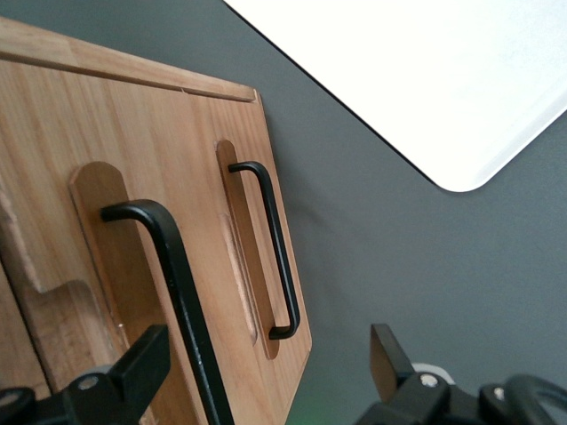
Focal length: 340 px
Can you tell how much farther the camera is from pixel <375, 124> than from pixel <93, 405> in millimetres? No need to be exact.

That's about 285 mm.

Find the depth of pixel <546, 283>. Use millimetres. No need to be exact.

About 364 mm from the camera.

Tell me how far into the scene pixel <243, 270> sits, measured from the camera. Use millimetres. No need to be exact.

Around 301 mm.

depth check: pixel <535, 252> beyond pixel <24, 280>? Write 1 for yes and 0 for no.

1

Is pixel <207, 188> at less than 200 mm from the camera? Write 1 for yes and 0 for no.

0

